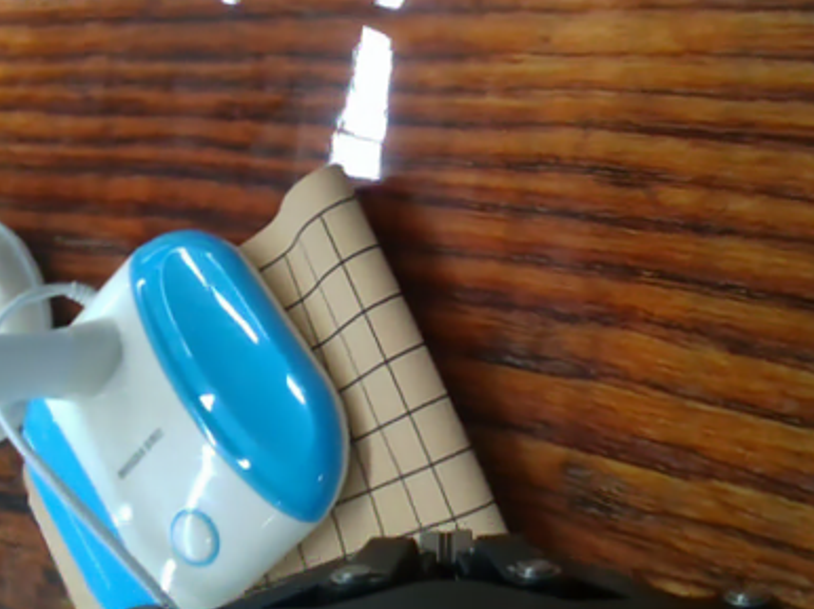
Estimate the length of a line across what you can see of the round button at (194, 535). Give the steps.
Real span ≈ 2.6 cm
Edges: (194, 508), (194, 565)
Span in pixels = 565 − 508 = 57 px
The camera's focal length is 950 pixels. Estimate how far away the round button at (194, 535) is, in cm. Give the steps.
Depth = focal length × real span ÷ span in pixels = 950 × 2.6 ÷ 57 = 43.3 cm
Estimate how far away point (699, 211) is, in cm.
35.3
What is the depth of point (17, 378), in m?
0.405
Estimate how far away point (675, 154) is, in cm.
35.7
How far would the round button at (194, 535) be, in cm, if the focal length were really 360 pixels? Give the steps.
Depth = focal length × real span ÷ span in pixels = 360 × 2.6 ÷ 57 = 16.4 cm
